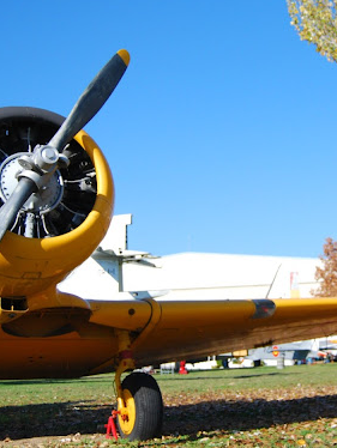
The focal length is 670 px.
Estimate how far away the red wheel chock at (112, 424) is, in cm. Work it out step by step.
Edge pixels: (113, 409), (113, 439)
Actual size ≈ 32.4 cm
Size in pixels = 439 − 409 = 30 px
Depth = focal length × actual size ÷ size in pixels = 670 × 32.4 ÷ 30 = 723.6 cm
